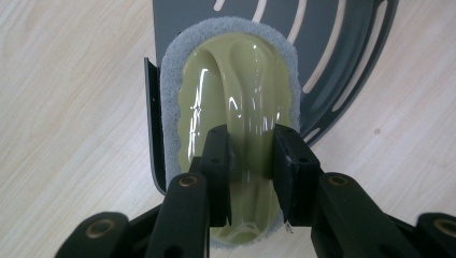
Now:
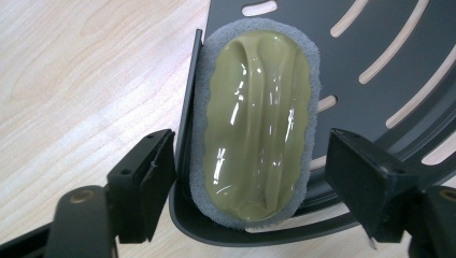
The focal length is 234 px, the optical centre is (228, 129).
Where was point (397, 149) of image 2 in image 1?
[317, 107]
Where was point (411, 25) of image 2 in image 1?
[300, 18]
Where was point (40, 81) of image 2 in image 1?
[48, 120]
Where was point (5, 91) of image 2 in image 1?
[26, 133]
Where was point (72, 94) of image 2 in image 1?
[72, 123]
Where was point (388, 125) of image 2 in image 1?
[306, 91]
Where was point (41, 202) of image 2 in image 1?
[65, 209]
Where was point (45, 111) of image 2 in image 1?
[56, 140]
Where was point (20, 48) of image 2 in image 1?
[31, 101]
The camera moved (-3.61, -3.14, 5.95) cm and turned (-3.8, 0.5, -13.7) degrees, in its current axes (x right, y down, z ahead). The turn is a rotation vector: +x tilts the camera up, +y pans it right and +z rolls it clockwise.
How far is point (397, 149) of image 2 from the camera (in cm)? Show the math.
Same point in image 1: (317, 107)
Lens distortion: small
With the camera's turn undone = (317, 107) rotated by (3.8, -0.5, 13.7) degrees = (320, 113)
Disparity in x = 320 - 397 = -77 px
Pixels from centre = 320 - 228 = 92 px
Depth = (focal length · move right - pixels from centre · move ahead) / disparity = (234 · (-3.61) - 92 · 5.95) / (-77) = (-844.74 - 547.4) / (-77) = -1392.14 / (-77) = 18.1 cm
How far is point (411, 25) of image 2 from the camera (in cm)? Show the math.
Same point in image 1: (300, 18)
Lens distortion: small
With the camera's turn undone = (300, 18) rotated by (3.8, -0.5, 13.7) degrees = (327, 20)
Disparity in x = 327 - 411 = -84 px
Pixels from centre = 327 - 228 = 99 px
Depth = (focal length · move right - pixels from centre · move ahead) / disparity = (234 · (-3.61) - 99 · 5.95) / (-84) = (-844.74 - 589.05) / (-84) = -1433.79 / (-84) = 17.1 cm
